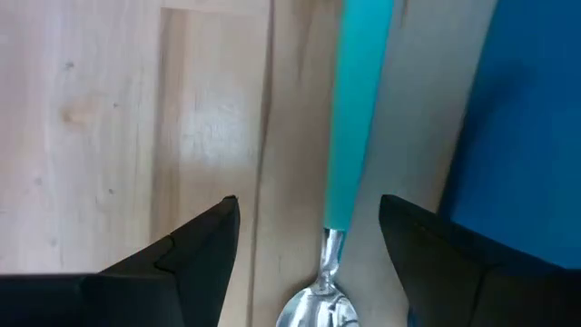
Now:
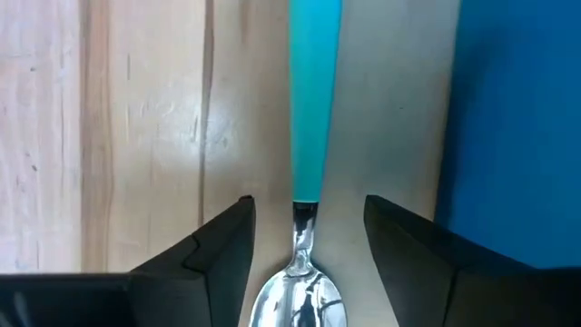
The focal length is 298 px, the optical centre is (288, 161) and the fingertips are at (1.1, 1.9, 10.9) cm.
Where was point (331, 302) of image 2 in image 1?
[350, 320]
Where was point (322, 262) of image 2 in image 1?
[344, 284]
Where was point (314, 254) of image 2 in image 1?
[338, 276]
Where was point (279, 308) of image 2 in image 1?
[302, 324]
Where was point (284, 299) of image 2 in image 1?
[308, 316]
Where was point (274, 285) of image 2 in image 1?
[300, 303]
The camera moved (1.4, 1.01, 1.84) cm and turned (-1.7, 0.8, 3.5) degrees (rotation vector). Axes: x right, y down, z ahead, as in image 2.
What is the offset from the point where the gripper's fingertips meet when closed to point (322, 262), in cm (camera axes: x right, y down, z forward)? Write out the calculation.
Same point in image 1: (344, 284)
Lens distortion: small
Corrected for the turn = (344, 284) rotated by (1.7, -0.8, -3.5) degrees = (346, 270)
Disparity in x = 346 - 322 = 24 px
Pixels from centre = 346 - 288 = 58 px
Depth = (focal length × move right - pixels from centre × move ahead) / disparity = (298 × 1.4 - 58 × 1.84) / 24 = (417.2 - 106.72) / 24 = 310.48 / 24 = 12.9 cm
Right of the camera = (x - centre x) × depth / focal length = (322 - 288) × 12.9 / 298 = 1.5 cm
Down from the camera = (y - centre y) × depth / focal length = (262 - 161) × 12.9 / 298 = 4.4 cm
From the fingertips = (right, down, depth) - fingertips = (1.5, 4.4, 12.9) - (1.1, 1.9, 10.9) = (0.4, 2.5, 2.0) cm
Between the fingers? no
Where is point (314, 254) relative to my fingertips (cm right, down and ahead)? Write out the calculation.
Same point in image 1: (338, 276)
Lens distortion: small
Corrected for the turn = (338, 276) rotated by (1.7, -0.8, -3.5) degrees = (340, 263)
Disparity in x = 340 - 314 = 26 px
Pixels from centre = 340 - 288 = 52 px
Depth = (focal length × move right - pixels from centre × move ahead) / disparity = (298 × 1.4 - 52 × 1.84) / 26 = (417.2 - 95.68) / 26 = 321.52 / 26 = 12.4 cm
Right of the camera = (x - centre x) × depth / focal length = (314 - 288) × 12.4 / 298 = 1.1 cm
Down from the camera = (y - centre y) × depth / focal length = (254 - 161) × 12.4 / 298 = 3.9 cm
From the fingertips = (right, down, depth) - fingertips = (1.1, 3.9, 12.4) - (1.1, 1.9, 10.9) = (0.0, 2.0, 1.5) cm
Between the fingers? no
